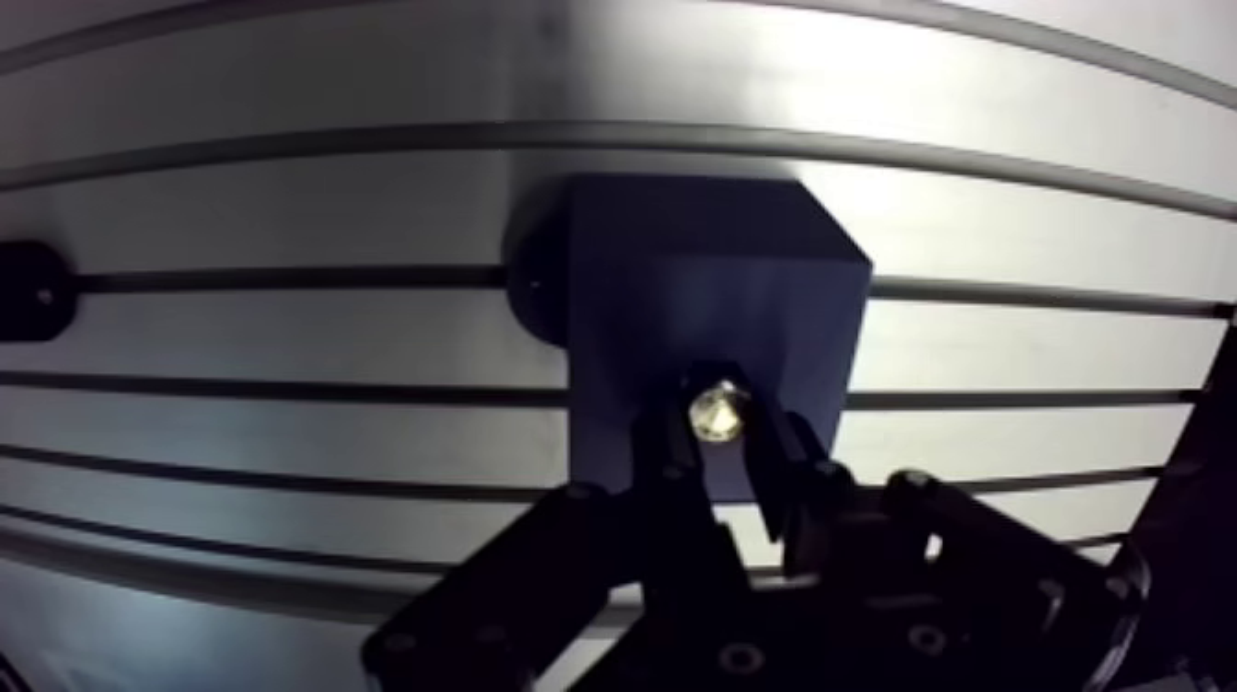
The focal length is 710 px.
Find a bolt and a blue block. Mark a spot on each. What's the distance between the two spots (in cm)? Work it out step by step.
Bolt: pixel (718, 409), depth ~ 16.9 cm
Blue block: pixel (709, 304), depth ~ 16.8 cm
Difference in the image plane ~ 2.5 cm
Depth difference = 16.9 - 16.8 = 0.1 cm
Straight-line distance = sqrt(difference in the image plane**2 + depth difference**2) = sqrt(2.5**2 + 0.1**2) = 2.5 cm
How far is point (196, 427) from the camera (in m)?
0.278
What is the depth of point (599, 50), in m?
0.200
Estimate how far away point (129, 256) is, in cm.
23.4
